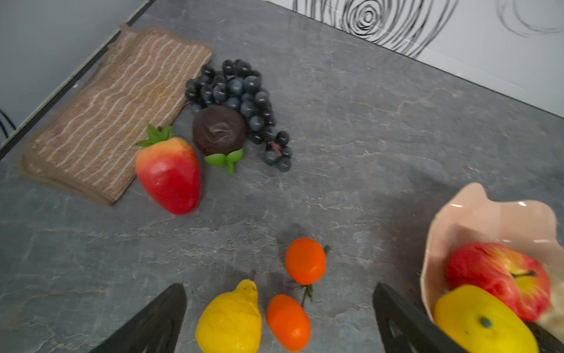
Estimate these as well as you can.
Where would you grab the strawberry at (169,174), its left or right side, to pull it out toward the nearest side edge of the image?
left
Splitting the image down the middle, would the right piece hold less or more of the strawberry at (169,174) than the left piece?
less
